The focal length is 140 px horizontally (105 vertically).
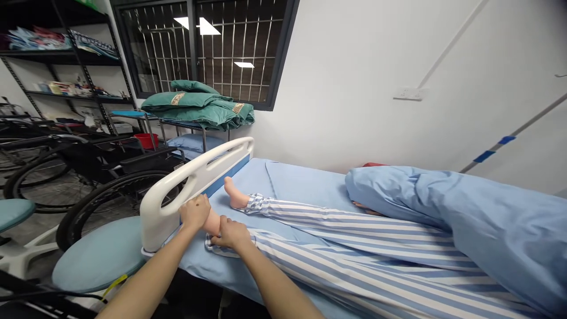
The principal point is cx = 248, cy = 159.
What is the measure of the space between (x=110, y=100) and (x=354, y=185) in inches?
111.62

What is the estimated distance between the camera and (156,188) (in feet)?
1.18

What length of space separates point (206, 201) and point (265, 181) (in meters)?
0.46

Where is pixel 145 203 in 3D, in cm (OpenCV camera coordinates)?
(-26.3, 15.0, 35.2)

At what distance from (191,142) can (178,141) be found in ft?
0.56

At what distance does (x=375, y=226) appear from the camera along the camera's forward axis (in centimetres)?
47.6

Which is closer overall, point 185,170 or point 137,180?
point 185,170

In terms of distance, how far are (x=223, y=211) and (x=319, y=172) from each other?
28.89 inches

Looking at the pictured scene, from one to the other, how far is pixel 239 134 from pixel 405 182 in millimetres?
1371

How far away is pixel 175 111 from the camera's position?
117.9cm

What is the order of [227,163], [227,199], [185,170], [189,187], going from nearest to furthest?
1. [185,170]
2. [189,187]
3. [227,199]
4. [227,163]

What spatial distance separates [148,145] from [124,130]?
0.58 metres

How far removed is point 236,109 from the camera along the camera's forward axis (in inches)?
44.37

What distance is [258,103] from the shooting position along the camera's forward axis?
136.3 cm

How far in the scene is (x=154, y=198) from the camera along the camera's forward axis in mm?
353

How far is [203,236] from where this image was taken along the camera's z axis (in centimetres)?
44.9

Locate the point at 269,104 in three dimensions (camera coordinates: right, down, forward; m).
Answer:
(0.196, -0.674, 1.293)

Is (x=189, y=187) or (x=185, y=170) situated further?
(x=189, y=187)

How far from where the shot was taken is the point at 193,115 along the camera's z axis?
1050 mm

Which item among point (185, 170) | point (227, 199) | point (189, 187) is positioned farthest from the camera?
point (227, 199)

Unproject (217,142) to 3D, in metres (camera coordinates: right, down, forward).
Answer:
(-0.389, -0.281, 1.719)

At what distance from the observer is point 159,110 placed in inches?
48.31
